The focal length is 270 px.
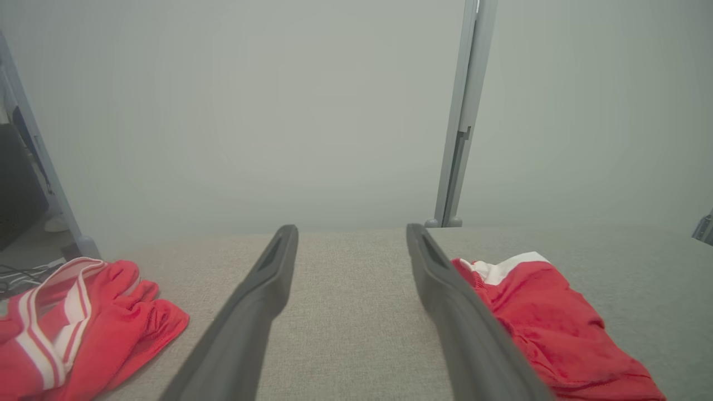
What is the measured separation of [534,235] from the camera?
466 millimetres

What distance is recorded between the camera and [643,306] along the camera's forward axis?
30.0 cm

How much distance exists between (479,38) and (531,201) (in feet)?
1.590

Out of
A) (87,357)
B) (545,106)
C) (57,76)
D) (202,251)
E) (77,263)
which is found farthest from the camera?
(545,106)

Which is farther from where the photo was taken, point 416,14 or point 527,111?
point 527,111

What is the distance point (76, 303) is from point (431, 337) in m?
0.353

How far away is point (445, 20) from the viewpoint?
0.590 m

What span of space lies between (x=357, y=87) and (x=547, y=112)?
50.2cm

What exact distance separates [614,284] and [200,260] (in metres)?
0.564

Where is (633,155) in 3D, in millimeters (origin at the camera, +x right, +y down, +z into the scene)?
(817, -175, 769)

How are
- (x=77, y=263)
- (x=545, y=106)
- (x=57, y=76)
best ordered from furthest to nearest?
(x=545, y=106) → (x=57, y=76) → (x=77, y=263)

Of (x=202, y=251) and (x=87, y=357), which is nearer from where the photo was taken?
(x=87, y=357)

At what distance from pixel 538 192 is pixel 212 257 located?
864 millimetres

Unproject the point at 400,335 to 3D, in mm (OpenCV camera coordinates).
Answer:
(44, 120, 268)

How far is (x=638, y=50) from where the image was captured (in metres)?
0.643

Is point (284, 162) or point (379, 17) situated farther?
point (284, 162)

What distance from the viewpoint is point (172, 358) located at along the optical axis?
0.807ft

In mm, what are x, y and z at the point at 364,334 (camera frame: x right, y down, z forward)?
(8, 120, 270)

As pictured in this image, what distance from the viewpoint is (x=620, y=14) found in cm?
60.5

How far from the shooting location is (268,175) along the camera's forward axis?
2.273 ft

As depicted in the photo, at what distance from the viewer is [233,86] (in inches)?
23.56

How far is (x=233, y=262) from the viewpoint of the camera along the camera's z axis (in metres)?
0.390

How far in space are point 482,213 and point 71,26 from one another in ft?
3.523
